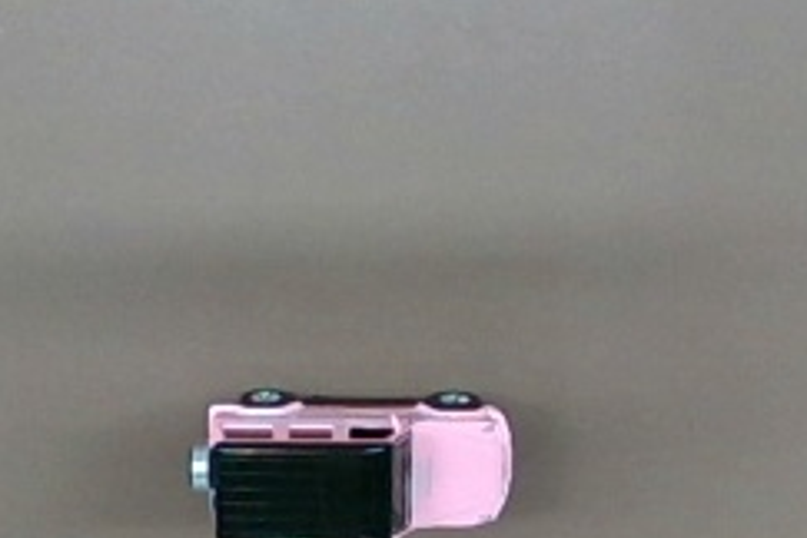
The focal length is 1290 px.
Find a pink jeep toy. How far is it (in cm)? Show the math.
Location: (287, 466)
Endpoints: (190, 464), (509, 469)
Size in the image = sqrt((509 - 190)^2 + (469 - 464)^2) = 319 px
Actual size ≈ 12.7 cm
Depth = focal length * actual size / size in the image = 1290 * 12.7 / 319 = 51.4 cm
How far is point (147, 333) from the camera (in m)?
0.53
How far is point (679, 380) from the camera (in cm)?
54.0
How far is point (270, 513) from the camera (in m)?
0.51
